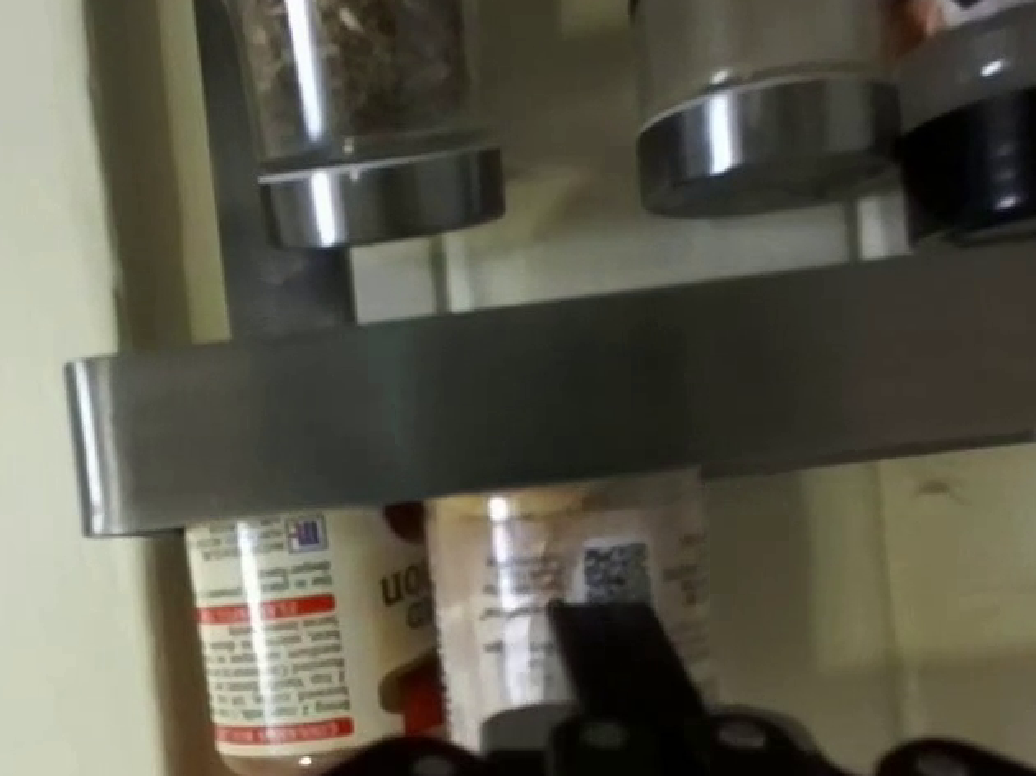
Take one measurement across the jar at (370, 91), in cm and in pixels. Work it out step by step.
True size ≈ 3.9 cm
Opposite edges: (250, 109), (475, 76)
Size in pixels = sqrt((475 - 250)^2 + (109 - 76)^2) = 227 px
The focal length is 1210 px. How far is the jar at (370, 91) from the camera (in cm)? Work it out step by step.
Distance = focal length * true size / size in pixels = 1210 * 3.9 / 227 = 20.8 cm
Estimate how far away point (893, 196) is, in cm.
23.5
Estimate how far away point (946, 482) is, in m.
0.24
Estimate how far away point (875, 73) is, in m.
0.20
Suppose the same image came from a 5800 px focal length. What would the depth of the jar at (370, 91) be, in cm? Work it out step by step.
Distance = focal length * true size / size in pixels = 5800 * 3.9 / 227 = 99.6 cm
